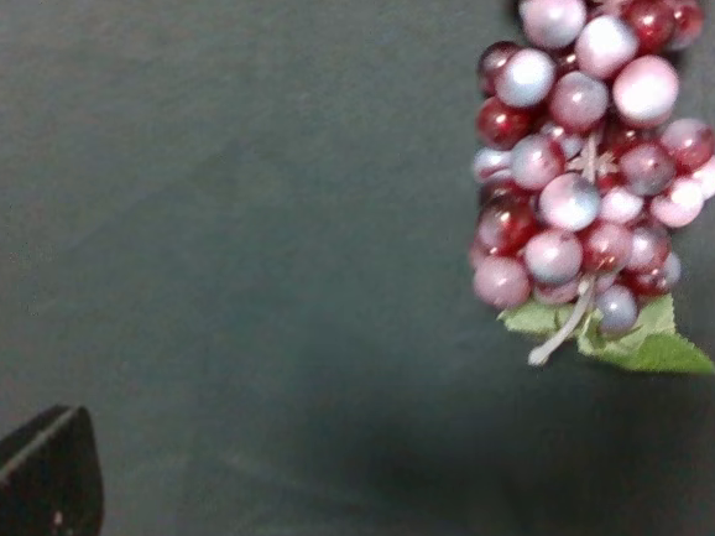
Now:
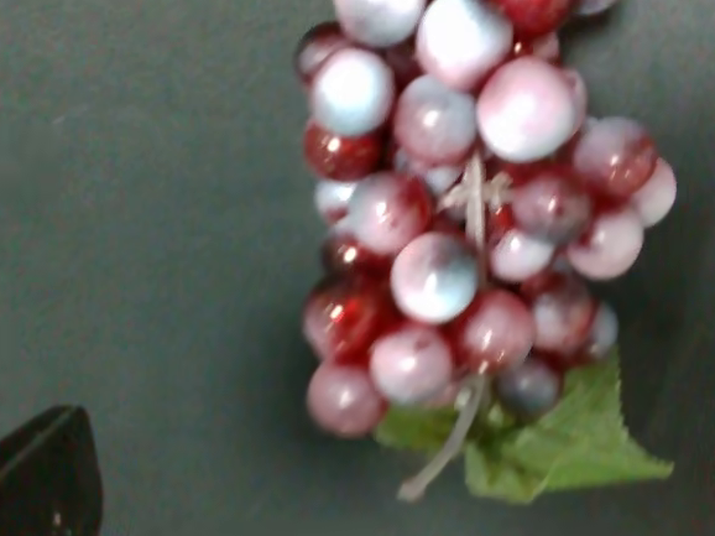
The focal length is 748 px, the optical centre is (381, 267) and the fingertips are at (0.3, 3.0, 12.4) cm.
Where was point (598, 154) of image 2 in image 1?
[678, 137]
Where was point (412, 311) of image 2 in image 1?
[557, 219]
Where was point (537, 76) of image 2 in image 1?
[657, 65]
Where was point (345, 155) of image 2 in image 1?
[508, 125]
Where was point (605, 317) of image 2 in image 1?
[673, 260]
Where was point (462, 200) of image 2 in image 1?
[581, 167]
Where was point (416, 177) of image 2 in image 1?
[556, 142]
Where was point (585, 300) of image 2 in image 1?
[664, 237]
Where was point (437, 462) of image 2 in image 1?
[560, 336]
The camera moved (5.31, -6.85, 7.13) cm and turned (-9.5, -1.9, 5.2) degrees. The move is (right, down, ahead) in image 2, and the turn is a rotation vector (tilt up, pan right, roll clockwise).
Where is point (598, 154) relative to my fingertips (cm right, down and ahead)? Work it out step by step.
Same point in image 1: (678, 137)
Lens distortion: small
Corrected for the turn = (678, 137) rotated by (9.5, 1.9, -5.2) degrees = (702, -28)
Disparity in y = -28 − 154 = -182 px
Pixels from centre = -28 − 267 = -295 px
Depth = (focal length × move down − pixels from centre × move ahead) ÷ disparity = (748 × (-6.85) − (-295) × 7.13) ÷ (-182) = (-5123.8 − (-2103.35)) ÷ (-182) = -3020.45 ÷ (-182) = 16.6 cm
Right of the camera = (x − centre x) × depth ÷ focal length = (598 − 381) × 16.6 ÷ 748 = 4.8 cm
Down from the camera = (y − centre y) × depth ÷ focal length = (154 − 267) × 16.6 ÷ 748 = -2.5 cm
From the fingertips = (right, down, depth) − fingertips = (4.8, -2.5, 16.6) − (0.3, 3.0, 12.4) = (4.5, -5.5, 4.2) cm
Between the fingers? no
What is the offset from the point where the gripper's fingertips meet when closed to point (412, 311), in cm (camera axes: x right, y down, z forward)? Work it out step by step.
Same point in image 1: (557, 219)
Lens distortion: small
Corrected for the turn = (557, 219) rotated by (9.5, 1.9, -5.2) degrees = (577, 73)
Disparity in y = 73 − 311 = -238 px
Pixels from centre = 73 − 267 = -194 px
Depth = (focal length × move down − pixels from centre × move ahead) ÷ disparity = (748 × (-6.85) − (-194) × 7.13) ÷ (-238) = (-5123.8 − (-1383.22)) ÷ (-238) = -3740.58 ÷ (-238) = 15.7 cm
Right of the camera = (x − centre x) × depth ÷ focal length = (412 − 381) × 15.7 ÷ 748 = 0.7 cm
Down from the camera = (y − centre y) × depth ÷ focal length = (311 − 267) × 15.7 ÷ 748 = 0.9 cm
From the fingertips = (right, down, depth) − fingertips = (0.7, 0.9, 15.7) − (0.3, 3.0, 12.4) = (0.4, -2.1, 3.3) cm
Between the fingers? no
